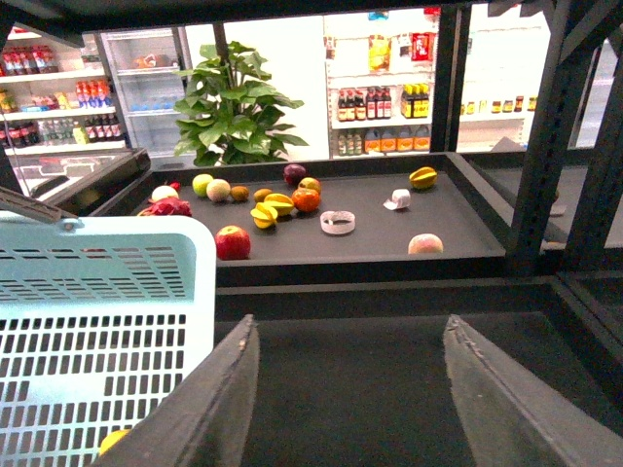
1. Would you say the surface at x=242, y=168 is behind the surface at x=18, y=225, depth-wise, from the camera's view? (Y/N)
Y
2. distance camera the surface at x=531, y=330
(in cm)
70.6 cm
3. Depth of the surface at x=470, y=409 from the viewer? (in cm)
8.5 cm
